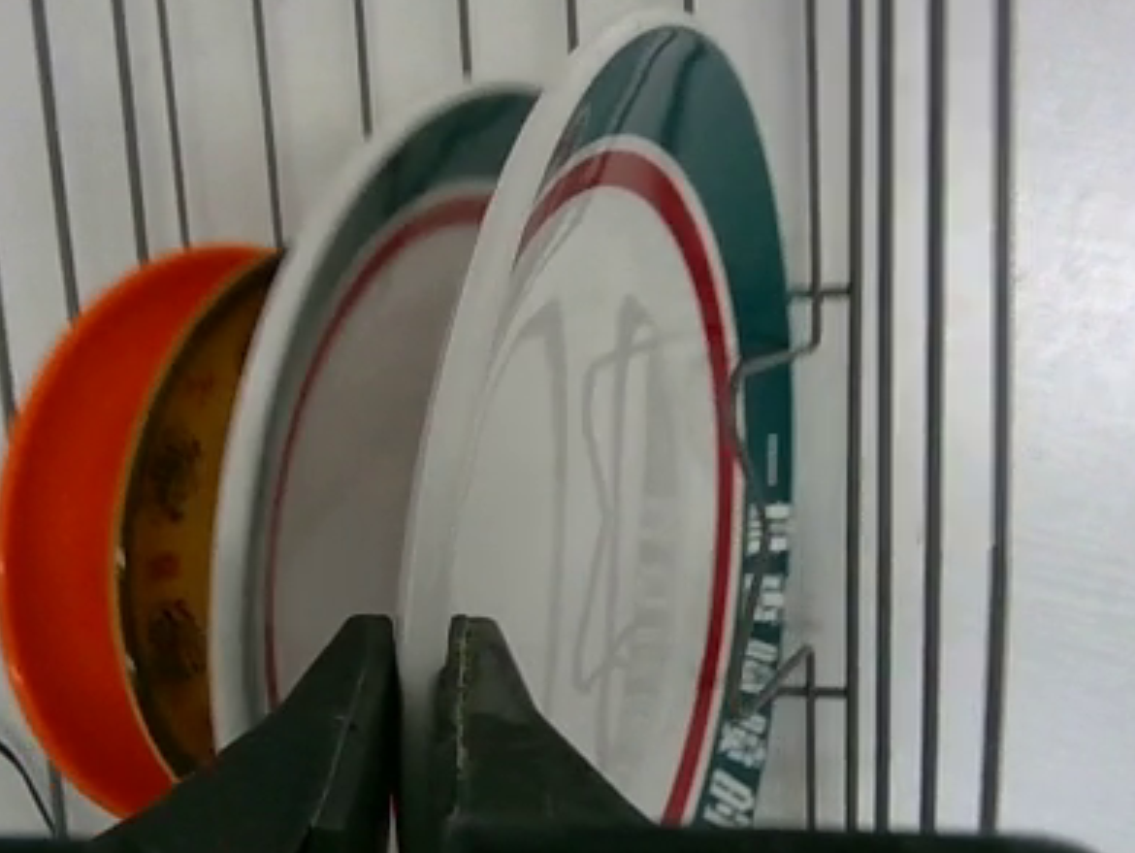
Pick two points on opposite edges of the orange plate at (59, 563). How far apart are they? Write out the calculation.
True size: about 11.7 cm
Opposite edges: (81, 794), (154, 260)
Size in the image = sqrt((154 - 81)^2 + (794 - 260)^2) = 539 px
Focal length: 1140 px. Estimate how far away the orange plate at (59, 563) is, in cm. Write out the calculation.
Distance = focal length * true size / size in the image = 1140 * 11.7 / 539 = 24.7 cm
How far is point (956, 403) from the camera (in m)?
0.309
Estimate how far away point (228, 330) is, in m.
0.232
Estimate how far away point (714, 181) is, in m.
0.233
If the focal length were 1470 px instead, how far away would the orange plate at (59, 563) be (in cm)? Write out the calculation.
Distance = focal length * true size / size in the image = 1470 * 11.7 / 539 = 31.9 cm
